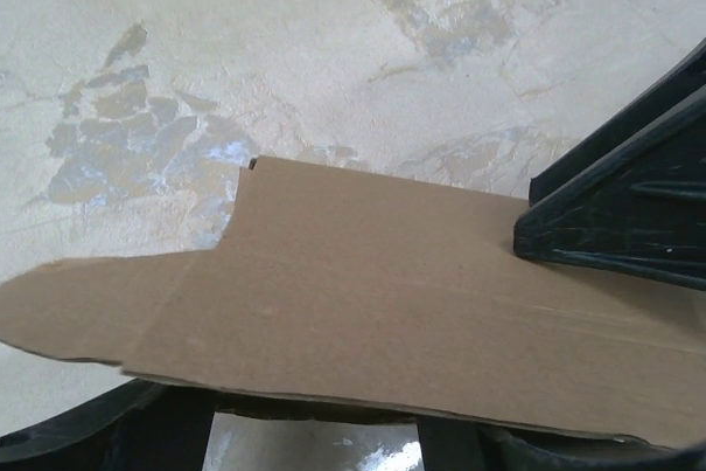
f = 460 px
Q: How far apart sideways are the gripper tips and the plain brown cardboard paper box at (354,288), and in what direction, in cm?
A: 1.2 centimetres right.
